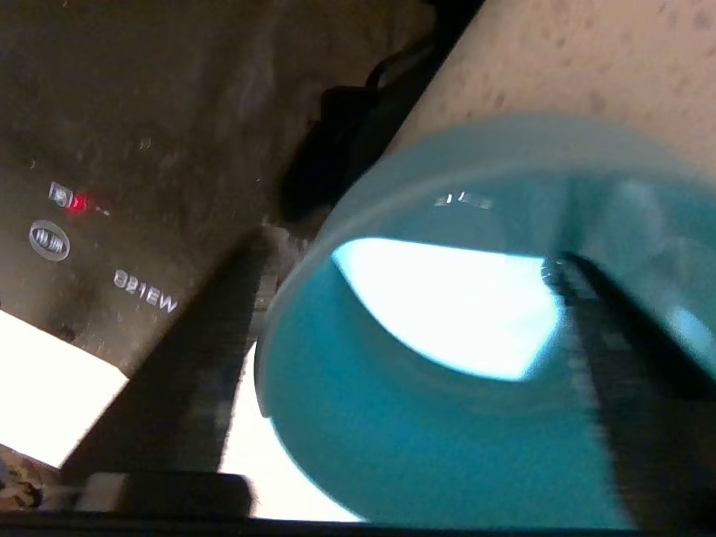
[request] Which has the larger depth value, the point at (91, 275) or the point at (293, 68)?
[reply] The point at (91, 275).
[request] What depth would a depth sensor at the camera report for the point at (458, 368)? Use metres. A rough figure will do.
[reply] Approx. 0.15 m.
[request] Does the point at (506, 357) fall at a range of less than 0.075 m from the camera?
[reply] No.
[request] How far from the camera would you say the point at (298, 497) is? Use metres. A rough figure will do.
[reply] Approx. 0.22 m.
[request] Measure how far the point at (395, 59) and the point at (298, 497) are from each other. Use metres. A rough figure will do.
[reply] Approx. 0.19 m.
